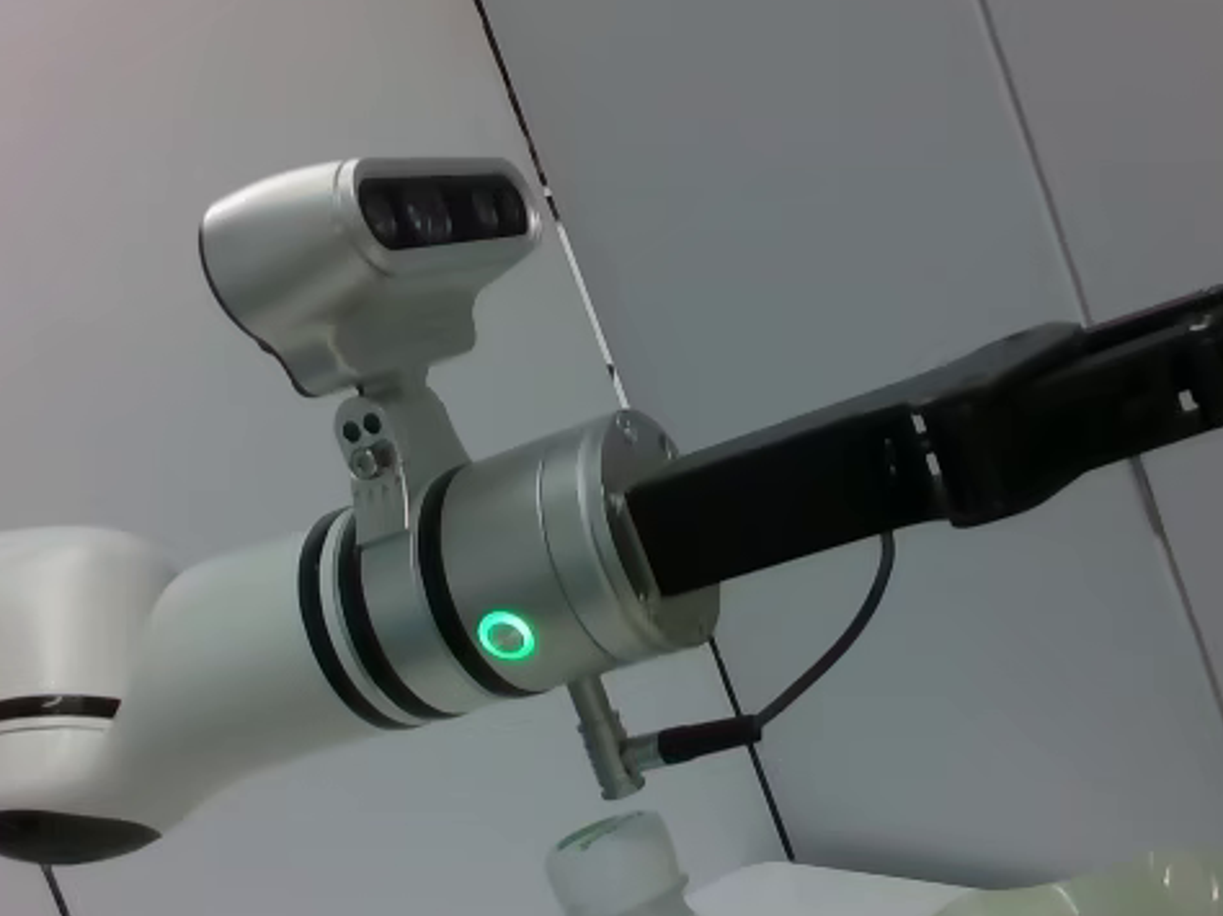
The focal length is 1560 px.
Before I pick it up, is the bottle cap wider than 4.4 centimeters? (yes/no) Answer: no
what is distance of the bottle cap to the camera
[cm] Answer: Approximately 38.2 centimeters.
